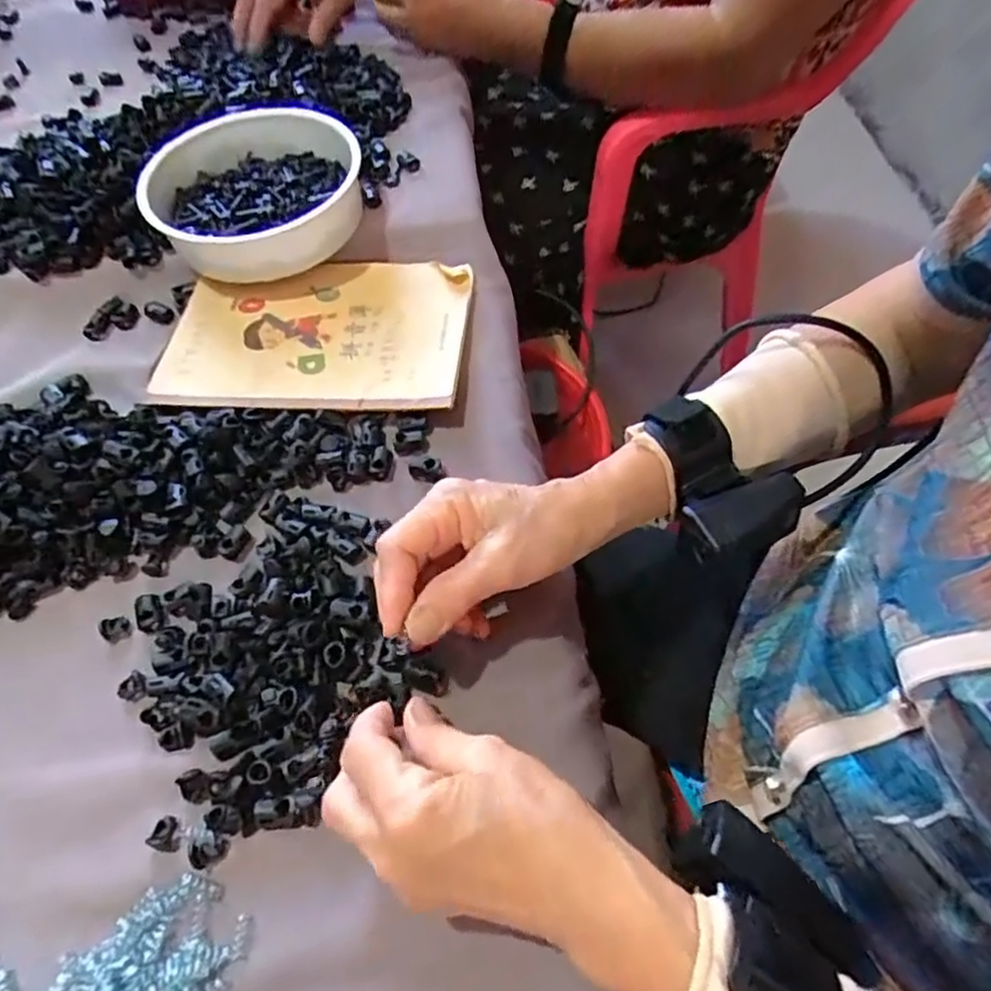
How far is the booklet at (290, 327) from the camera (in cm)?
46.6
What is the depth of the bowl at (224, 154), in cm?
50.5
